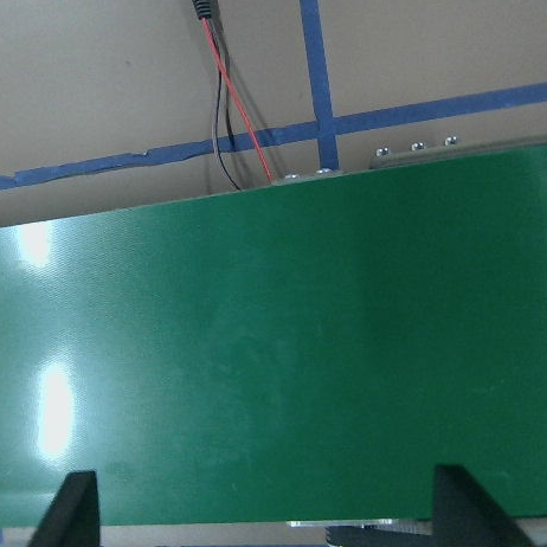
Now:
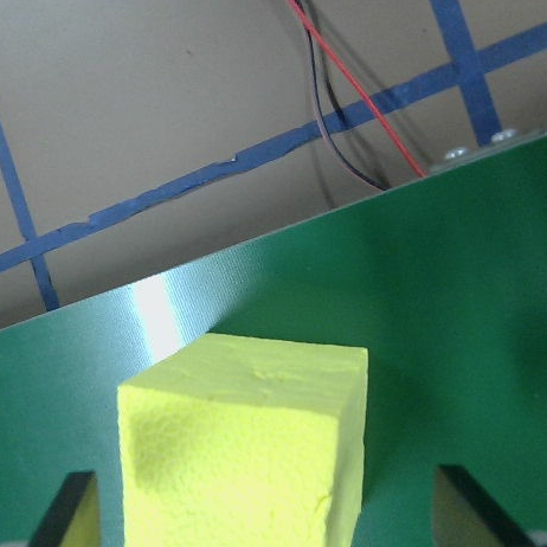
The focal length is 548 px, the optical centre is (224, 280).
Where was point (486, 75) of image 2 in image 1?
[336, 136]
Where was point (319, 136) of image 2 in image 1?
[212, 151]
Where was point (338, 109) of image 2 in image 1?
[230, 135]
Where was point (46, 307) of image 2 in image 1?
out of view
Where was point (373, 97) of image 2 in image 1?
[257, 133]
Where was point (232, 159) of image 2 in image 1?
[144, 153]
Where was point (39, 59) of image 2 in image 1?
[3, 35]
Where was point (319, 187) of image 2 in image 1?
[205, 190]
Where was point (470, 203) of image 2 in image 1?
[290, 210]
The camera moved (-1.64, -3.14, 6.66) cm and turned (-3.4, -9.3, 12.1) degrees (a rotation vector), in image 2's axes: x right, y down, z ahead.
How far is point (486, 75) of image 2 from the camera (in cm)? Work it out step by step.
Match in image 1: (336, 136)
Lens distortion: small
Corrected for the turn = (336, 136) rotated by (3.4, 9.3, -12.1) degrees = (396, 62)
Parallax in x = 396 - 486 = -90 px
Pixels from centre = 396 - 224 = 172 px
Depth = (focal length × move right - pixels from centre × move ahead) / parallax = (548 × (-1.64) - 172 × 6.66) / (-90) = (-898.72 - 1145.52) / (-90) = -2044.24 / (-90) = 22.7 cm
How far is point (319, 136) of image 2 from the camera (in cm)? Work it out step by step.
Match in image 1: (212, 151)
Lens distortion: small
Corrected for the turn = (212, 151) rotated by (3.4, 9.3, -12.1) degrees = (270, 112)
Parallax in x = 270 - 319 = -49 px
Pixels from centre = 270 - 224 = 46 px
Depth = (focal length × move right - pixels from centre × move ahead) / parallax = (548 × (-1.64) - 46 × 6.66) / (-49) = (-898.72 - 306.36) / (-49) = -1205.08 / (-49) = 24.6 cm
